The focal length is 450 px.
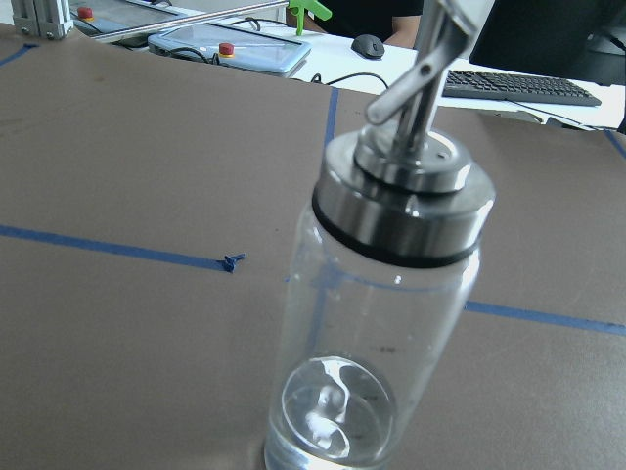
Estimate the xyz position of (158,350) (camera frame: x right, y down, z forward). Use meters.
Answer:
(-0.090, 0.068, 0.263)

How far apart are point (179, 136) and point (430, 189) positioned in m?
0.40

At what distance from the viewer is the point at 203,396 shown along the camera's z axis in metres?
0.24

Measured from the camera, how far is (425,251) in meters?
0.12

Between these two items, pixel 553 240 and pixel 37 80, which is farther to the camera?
pixel 37 80

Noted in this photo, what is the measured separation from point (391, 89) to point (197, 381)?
198 mm

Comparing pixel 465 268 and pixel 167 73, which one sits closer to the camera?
pixel 465 268

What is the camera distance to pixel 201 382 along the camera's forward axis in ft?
0.82

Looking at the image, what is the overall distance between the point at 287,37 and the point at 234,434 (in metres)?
1.10

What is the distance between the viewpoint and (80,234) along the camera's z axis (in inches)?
12.97

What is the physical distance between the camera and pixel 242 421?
9.33 inches

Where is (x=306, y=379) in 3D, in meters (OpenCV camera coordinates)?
(-0.003, 0.052, 0.162)

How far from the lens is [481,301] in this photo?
1.120 feet

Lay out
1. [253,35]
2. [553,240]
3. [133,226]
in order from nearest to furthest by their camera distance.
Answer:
[133,226] → [553,240] → [253,35]

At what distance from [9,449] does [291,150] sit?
1.158 ft

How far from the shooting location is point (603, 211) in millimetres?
486

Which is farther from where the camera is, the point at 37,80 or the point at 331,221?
the point at 37,80

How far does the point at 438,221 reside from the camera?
0.383 feet

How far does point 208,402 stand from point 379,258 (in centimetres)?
16.5

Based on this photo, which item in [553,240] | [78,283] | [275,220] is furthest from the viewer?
[553,240]

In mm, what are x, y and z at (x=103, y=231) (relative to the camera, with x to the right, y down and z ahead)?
(-156, -1, 335)

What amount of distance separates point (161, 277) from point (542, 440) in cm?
25.5

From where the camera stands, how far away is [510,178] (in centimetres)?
51.1
